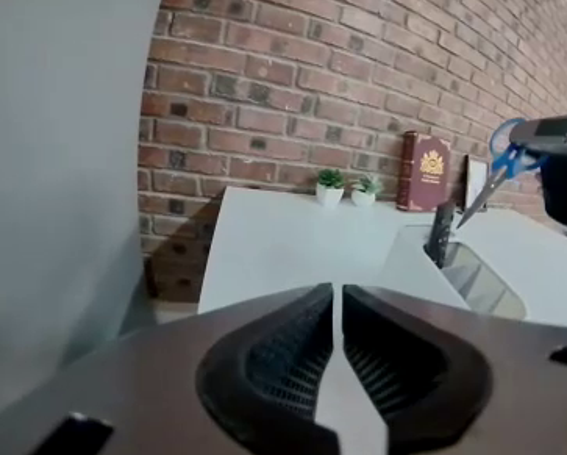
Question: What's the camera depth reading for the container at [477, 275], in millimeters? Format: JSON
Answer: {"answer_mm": 235}

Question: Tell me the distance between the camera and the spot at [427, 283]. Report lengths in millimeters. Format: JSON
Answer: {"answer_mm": 215}

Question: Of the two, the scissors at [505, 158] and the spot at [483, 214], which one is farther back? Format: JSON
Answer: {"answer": "spot at [483, 214]"}

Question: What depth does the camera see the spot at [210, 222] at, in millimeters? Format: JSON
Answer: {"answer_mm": 626}

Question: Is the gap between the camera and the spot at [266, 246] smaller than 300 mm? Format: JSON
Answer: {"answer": false}

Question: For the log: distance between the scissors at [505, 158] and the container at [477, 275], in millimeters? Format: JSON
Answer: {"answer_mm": 148}

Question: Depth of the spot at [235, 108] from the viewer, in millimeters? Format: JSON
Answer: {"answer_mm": 493}

